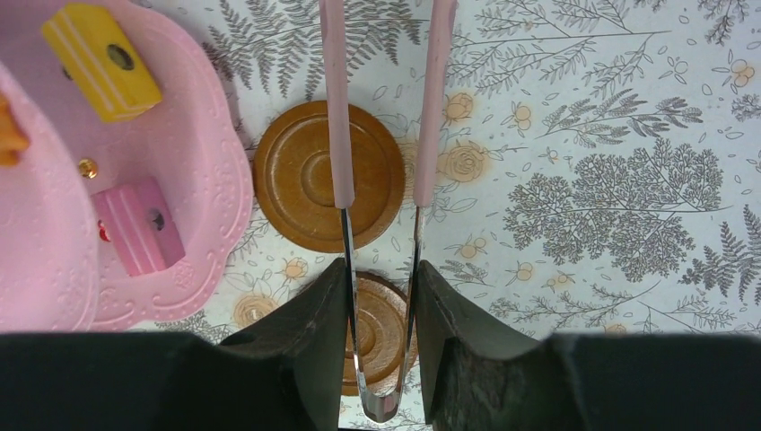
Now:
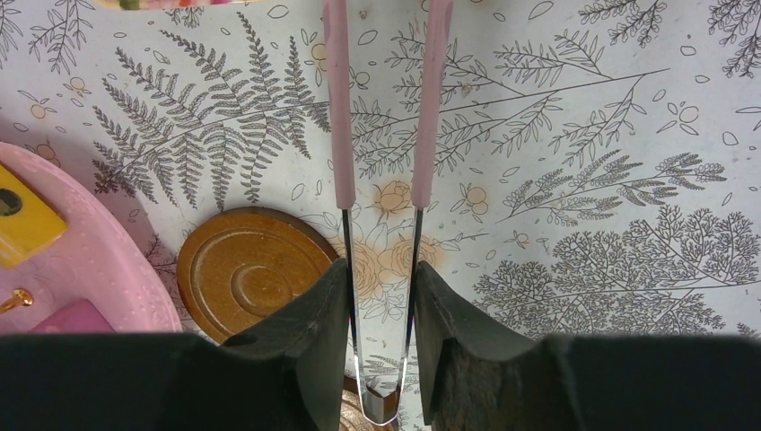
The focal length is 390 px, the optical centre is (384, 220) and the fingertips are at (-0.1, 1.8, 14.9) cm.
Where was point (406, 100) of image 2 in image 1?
[482, 28]
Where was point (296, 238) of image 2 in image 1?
[374, 129]
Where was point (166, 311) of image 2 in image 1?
[235, 189]
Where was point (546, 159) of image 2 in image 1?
[579, 89]
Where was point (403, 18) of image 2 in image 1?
out of view
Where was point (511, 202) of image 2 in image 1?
[548, 122]
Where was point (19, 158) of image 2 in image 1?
[145, 23]
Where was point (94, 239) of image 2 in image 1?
[181, 115]
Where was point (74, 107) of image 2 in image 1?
out of view
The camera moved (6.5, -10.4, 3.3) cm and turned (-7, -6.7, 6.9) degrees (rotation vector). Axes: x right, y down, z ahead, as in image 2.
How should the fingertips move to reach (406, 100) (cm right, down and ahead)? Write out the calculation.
In image 1: (482, 28)
Lens distortion: small
Corrected for the turn = (482, 28) rotated by (7, 6.7, -6.9) degrees = (512, -59)
Disparity in y = -59 − 100 = -159 px
Pixels from centre = -59 − 220 = -279 px
Depth = (focal length × move down − pixels from centre × move ahead) / disparity = (390 × (-10.4) − (-279) × 3.3) / (-159) = (-4056 − (-920.7)) / (-159) = -3135.3 / (-159) = 19.7 cm
Right of the camera = (x − centre x) × depth / focal length = (406 − 384) × 19.7 / 390 = 1.1 cm
Down from the camera = (y − centre y) × depth / focal length = (100 − 220) × 19.7 / 390 = -6.1 cm
Offset = (right, down, depth) − fingertips = (1.1, -6.1, 19.7) − (-0.1, 1.8, 14.9) = (1.2, -7.9, 4.8) cm
Would the fingertips close on that exact spot? no
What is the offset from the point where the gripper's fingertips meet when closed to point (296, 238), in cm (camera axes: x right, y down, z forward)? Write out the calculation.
In image 1: (374, 129)
Lens distortion: small
Corrected for the turn = (374, 129) rotated by (7, 6.7, -6.9) degrees = (406, 76)
Disparity in y = 76 − 238 = -162 px
Pixels from centre = 76 − 220 = -144 px
Depth = (focal length × move down − pixels from centre × move ahead) / disparity = (390 × (-10.4) − (-144) × 3.3) / (-162) = (-4056 − (-475.2)) / (-162) = -3580.8 / (-162) = 22.1 cm
Right of the camera = (x − centre x) × depth / focal length = (296 − 384) × 22.1 / 390 = -5.0 cm
Down from the camera = (y − centre y) × depth / focal length = (238 − 220) × 22.1 / 390 = 1.0 cm
Offset = (right, down, depth) − fingertips = (-5.0, 1.0, 22.1) − (-0.1, 1.8, 14.9) = (-4.9, -0.8, 7.2) cm
Would the fingertips close on that exact spot? no
